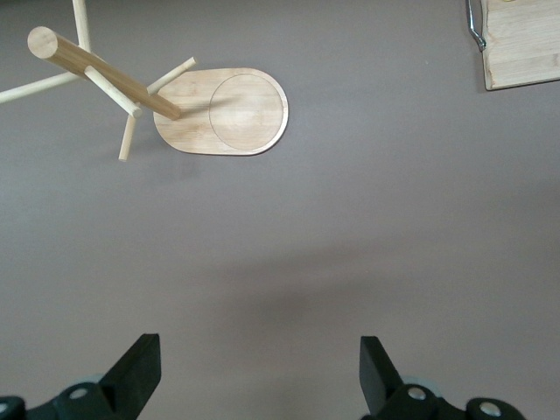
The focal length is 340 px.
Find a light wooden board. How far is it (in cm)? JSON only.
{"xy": [234, 108], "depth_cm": 54.0}
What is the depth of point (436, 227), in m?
0.552
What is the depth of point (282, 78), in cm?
53.8
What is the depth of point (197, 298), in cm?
58.5
